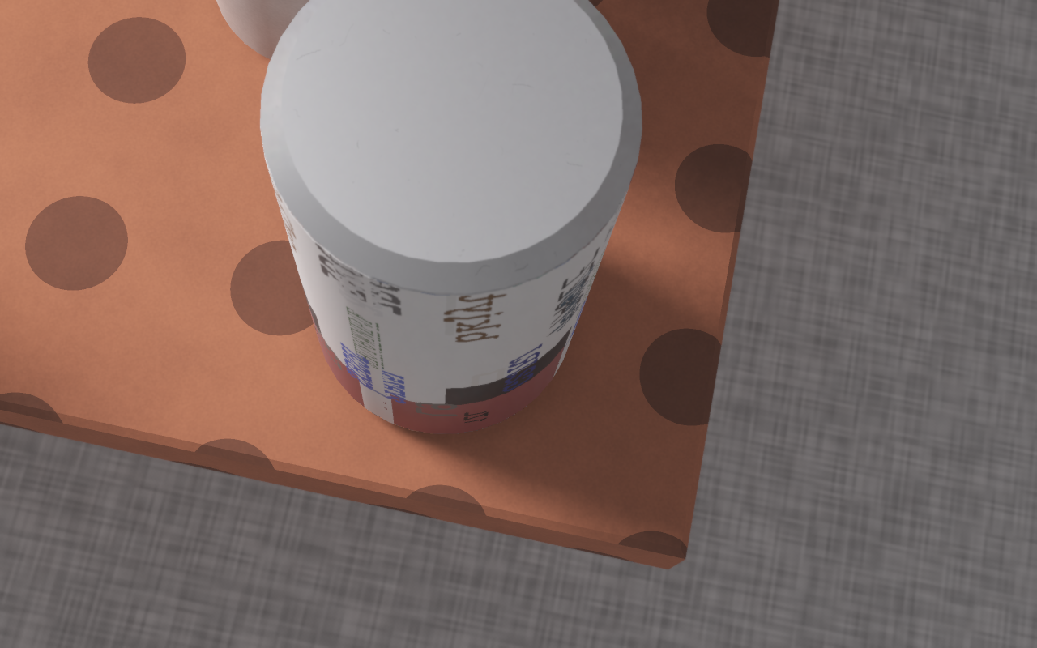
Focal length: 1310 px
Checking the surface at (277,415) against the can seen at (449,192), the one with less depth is the can seen at (449,192).
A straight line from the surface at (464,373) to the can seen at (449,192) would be 6.0 cm long.
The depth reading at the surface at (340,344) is 27.8 cm.
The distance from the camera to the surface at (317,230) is 21.6 cm.
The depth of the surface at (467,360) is 25.8 cm.
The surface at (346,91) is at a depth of 22.1 cm.
